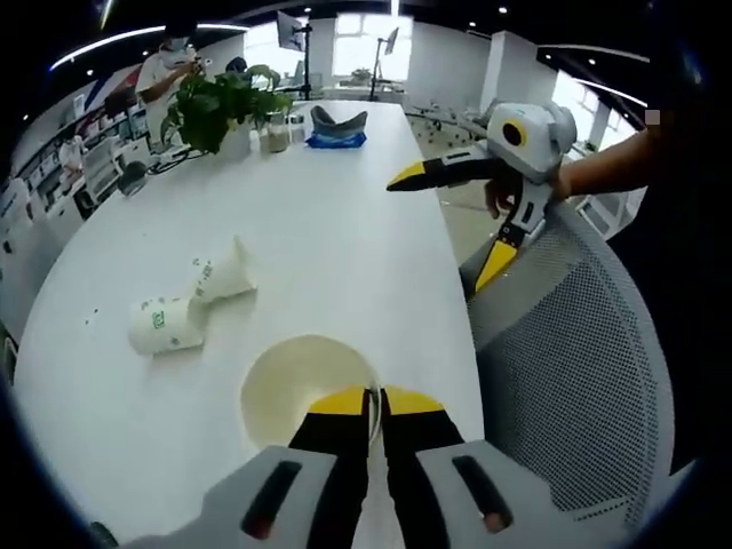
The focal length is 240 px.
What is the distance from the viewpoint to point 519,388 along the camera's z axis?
0.21 meters

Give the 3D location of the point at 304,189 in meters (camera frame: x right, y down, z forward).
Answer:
(-0.134, -0.169, 0.457)

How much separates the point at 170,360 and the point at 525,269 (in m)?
0.44

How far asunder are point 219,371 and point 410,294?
24.2cm

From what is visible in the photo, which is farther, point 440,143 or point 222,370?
point 440,143

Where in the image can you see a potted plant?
[217, 110]

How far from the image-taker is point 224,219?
0.38 metres

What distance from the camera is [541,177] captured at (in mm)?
180

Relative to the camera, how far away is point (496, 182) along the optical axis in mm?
248

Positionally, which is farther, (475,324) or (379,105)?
(379,105)

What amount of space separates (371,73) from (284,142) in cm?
372.7

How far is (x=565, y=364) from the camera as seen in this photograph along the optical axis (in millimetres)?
176

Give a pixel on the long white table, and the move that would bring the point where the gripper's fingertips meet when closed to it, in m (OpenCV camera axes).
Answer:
(344,229), offset (-0.038, -0.119, 0.250)

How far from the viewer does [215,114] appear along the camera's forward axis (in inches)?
16.35

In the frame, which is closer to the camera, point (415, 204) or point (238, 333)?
point (238, 333)

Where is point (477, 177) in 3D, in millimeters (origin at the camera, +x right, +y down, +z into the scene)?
(123, -109, 245)

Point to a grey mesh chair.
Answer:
[571, 343]

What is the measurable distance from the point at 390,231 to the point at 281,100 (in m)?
0.52

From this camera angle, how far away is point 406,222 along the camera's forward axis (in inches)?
15.76

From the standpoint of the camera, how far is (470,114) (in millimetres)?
3106
